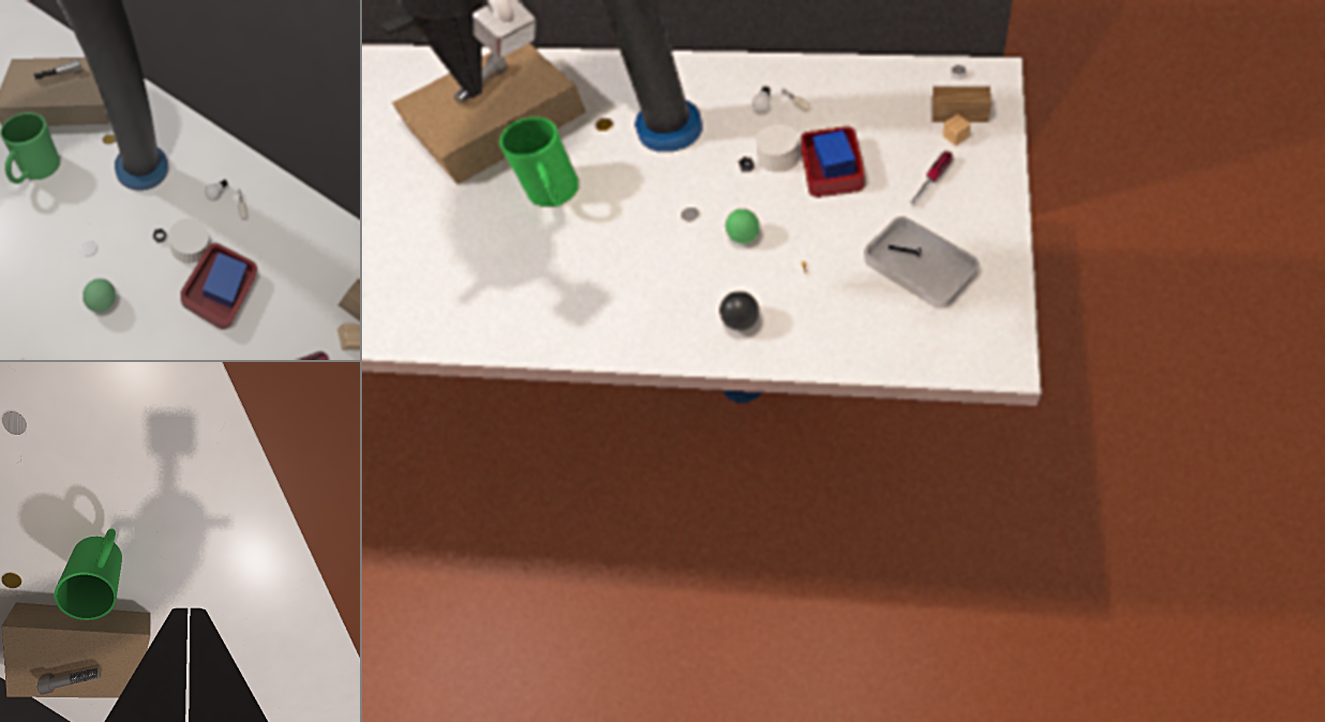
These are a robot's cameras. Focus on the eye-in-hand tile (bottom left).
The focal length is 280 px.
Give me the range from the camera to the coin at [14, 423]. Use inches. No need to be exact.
13 in
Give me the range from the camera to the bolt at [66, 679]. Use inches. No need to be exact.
17 in
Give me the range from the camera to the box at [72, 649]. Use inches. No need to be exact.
17 in
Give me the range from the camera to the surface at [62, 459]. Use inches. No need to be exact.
14 in
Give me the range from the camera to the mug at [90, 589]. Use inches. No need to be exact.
16 in
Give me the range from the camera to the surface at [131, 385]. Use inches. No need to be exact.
12 in
